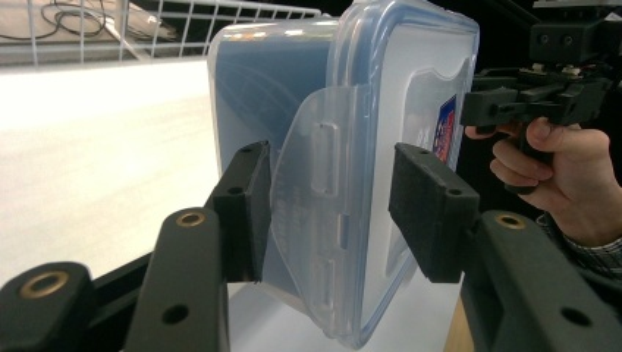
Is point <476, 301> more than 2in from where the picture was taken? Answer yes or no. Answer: Yes
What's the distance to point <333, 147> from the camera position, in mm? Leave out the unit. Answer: 124
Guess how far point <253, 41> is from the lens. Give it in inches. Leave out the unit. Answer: 5.7
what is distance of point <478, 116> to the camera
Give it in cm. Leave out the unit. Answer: 21.5
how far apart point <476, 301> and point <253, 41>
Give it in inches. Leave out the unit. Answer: 5.2
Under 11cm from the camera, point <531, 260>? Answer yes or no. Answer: Yes
